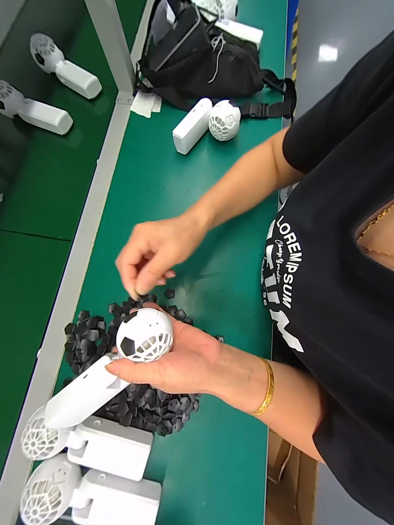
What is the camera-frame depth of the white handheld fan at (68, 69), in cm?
42.5
